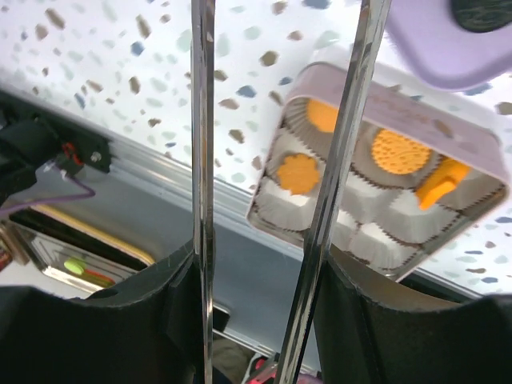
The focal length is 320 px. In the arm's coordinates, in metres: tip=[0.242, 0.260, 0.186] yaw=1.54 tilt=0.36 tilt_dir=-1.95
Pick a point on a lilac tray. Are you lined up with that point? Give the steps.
Lilac tray: pixel (454, 59)
Going straight down, the gripper lands at: (330, 83)
Gap right in the image ≈ 0.086 m
Gap up in the image ≈ 0.034 m
Image right, in the arm's axes = (cos(yaw), sin(yaw)) = (cos(1.54), sin(1.54)) = (0.031, 1.000)
Image up, in the arm's axes = (-sin(yaw), cos(yaw)) = (-1.000, 0.031)
Move = gap right * image right + gap up * image up = 0.086 * (0.031, 1.000) + 0.034 * (-1.000, 0.031) = (-0.031, 0.087) m
New position = tip + move = (0.242, 0.260) + (-0.031, 0.087) = (0.211, 0.347) m
Distance to move = sqrt((-0.031)^2 + 0.087^2) = 0.092 m
Lined up (within 0.02 m)? 0.092 >= 0.02, so no
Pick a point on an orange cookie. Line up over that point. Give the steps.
Orange cookie: pixel (298, 172)
Going straight down, the gripper lands at: (330, 83)
Gap right in the image ≈ -0.016 m
Gap up in the image ≈ -0.086 m
Image right, in the arm's axes = (cos(yaw), sin(yaw)) = (cos(1.54), sin(1.54)) = (0.031, 1.000)
Image up, in the arm's axes = (-sin(yaw), cos(yaw)) = (-1.000, 0.031)
Move = gap right * image right + gap up * image up = -0.016 * (0.031, 1.000) + (-0.086) * (-1.000, 0.031) = (0.086, -0.019) m
New position = tip + move = (0.242, 0.260) + (0.086, -0.019) = (0.328, 0.241) m
Distance to move = sqrt(0.086^2 + (-0.019)^2) = 0.088 m
Lined up already (within 0.02 m)? 0.088 >= 0.02, so no
